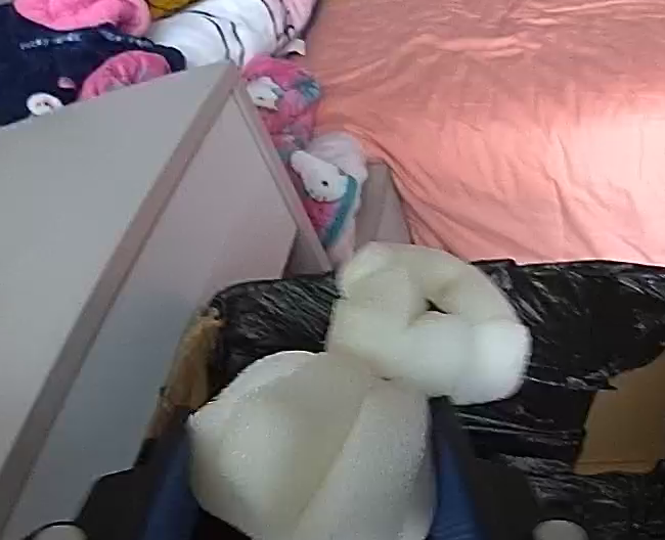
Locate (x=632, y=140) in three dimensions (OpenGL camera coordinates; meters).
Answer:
(0.399, 0.170, -0.756)

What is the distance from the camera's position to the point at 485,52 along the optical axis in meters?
0.927

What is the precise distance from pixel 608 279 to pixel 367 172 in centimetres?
55.8

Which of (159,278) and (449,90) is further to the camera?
(449,90)

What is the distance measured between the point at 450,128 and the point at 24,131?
54.6 centimetres

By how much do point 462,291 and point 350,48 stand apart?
0.988 m

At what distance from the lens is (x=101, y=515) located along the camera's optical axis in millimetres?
81

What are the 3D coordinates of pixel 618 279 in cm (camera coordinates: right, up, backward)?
(15.2, -0.5, -31.1)

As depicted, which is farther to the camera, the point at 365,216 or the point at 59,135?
the point at 365,216

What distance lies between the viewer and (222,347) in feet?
1.383

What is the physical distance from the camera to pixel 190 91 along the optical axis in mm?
467

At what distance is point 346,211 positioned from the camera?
27.10 inches

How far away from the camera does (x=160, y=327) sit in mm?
383

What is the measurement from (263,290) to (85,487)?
6.74 inches

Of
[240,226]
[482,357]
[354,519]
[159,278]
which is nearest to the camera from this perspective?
[354,519]

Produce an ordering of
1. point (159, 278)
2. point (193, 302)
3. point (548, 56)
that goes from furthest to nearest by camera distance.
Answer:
point (548, 56) → point (193, 302) → point (159, 278)

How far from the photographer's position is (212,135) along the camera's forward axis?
45.2 centimetres

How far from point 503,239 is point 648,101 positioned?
0.289m

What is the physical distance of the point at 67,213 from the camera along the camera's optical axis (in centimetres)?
39.9

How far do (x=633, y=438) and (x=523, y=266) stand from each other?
180 mm

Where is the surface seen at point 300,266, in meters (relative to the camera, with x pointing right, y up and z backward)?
(-0.030, 0.003, -0.587)

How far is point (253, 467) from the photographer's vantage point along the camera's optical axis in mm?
109

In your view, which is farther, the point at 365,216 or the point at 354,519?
the point at 365,216
